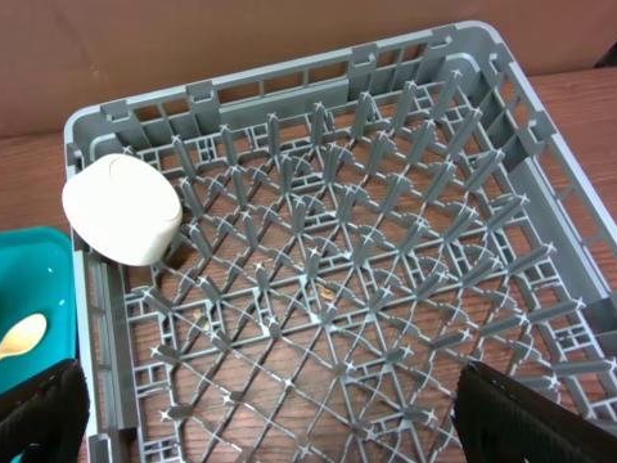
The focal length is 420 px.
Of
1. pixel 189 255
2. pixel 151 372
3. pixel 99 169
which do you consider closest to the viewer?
pixel 99 169

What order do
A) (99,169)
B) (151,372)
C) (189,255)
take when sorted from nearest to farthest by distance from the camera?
1. (99,169)
2. (151,372)
3. (189,255)

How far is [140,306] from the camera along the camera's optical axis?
43.0cm

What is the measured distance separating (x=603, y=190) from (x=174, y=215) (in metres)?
0.499

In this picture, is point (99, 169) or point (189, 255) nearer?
point (99, 169)

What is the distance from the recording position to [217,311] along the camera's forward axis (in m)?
0.435

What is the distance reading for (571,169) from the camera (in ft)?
1.366

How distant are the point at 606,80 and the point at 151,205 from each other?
60.7 cm

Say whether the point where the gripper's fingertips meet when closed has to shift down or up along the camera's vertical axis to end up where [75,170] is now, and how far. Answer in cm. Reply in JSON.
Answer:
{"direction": "up", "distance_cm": 9.6}

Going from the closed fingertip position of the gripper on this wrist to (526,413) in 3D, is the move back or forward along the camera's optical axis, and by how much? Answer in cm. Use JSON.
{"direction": "back", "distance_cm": 2.1}

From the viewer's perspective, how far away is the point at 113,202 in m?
0.356

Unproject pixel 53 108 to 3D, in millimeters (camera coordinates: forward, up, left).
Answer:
(490, 154, 319)

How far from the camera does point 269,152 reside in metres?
0.500

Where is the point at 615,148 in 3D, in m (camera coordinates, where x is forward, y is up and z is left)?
(0.549, 0.103, -0.377)

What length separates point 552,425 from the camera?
0.226ft

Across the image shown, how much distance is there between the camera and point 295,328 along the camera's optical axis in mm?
434

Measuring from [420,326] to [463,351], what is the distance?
0.154 ft

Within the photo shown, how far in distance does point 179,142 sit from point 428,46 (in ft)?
0.996

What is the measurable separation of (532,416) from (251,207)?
426 mm

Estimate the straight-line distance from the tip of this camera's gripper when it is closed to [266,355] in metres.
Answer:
0.349

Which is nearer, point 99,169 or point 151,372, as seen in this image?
point 99,169

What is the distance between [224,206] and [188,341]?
16.1cm

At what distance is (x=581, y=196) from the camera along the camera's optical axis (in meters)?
0.412

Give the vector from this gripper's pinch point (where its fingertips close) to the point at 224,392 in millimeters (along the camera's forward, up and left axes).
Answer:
(319, -128, 76)

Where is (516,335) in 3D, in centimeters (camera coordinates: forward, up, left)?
(44.7, -10.6, -21.1)

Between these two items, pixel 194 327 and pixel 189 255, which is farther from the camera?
pixel 189 255

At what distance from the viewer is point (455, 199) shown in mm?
504
